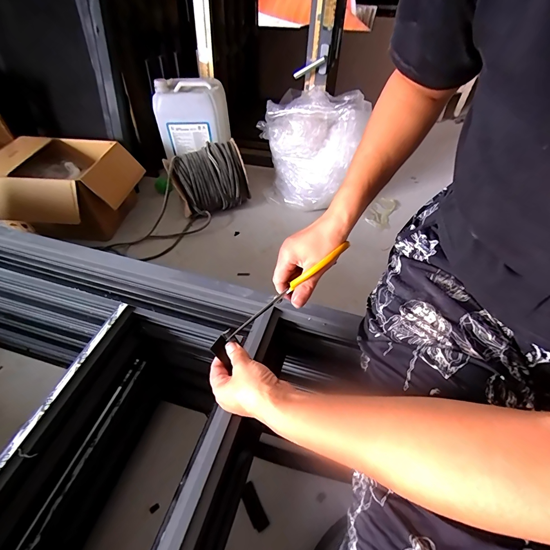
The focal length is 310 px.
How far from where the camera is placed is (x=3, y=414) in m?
0.838

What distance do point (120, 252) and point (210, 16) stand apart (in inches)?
40.67

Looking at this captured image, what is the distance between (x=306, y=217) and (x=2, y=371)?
1.104 m

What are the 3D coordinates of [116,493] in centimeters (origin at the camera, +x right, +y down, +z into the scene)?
(-33.4, 46.1, 64.6)

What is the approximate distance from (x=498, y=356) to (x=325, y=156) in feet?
3.306

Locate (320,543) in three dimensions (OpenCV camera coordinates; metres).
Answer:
(0.089, 0.526, 0.602)

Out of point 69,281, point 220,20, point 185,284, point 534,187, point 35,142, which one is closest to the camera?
point 534,187

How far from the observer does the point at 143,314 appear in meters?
0.622

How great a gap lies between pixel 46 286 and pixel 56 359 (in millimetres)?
311

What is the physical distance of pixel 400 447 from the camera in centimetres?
20.7

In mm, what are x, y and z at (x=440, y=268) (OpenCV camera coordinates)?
(182, -7, 339)

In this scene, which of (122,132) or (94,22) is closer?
(94,22)

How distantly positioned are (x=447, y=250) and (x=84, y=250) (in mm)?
653

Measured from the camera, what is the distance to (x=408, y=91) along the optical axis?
370 mm

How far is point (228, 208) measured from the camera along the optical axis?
52.83 inches

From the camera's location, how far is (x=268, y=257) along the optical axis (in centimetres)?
116.2

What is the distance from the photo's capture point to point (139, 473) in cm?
68.0

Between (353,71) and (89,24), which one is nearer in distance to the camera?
(89,24)

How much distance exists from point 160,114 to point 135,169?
0.244m

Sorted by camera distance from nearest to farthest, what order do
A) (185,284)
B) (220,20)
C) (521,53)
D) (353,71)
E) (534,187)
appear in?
(521,53) < (534,187) < (185,284) < (220,20) < (353,71)

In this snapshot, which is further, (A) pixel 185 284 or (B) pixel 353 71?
(B) pixel 353 71

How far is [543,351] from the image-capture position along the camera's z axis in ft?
0.936

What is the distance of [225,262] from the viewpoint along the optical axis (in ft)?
3.833
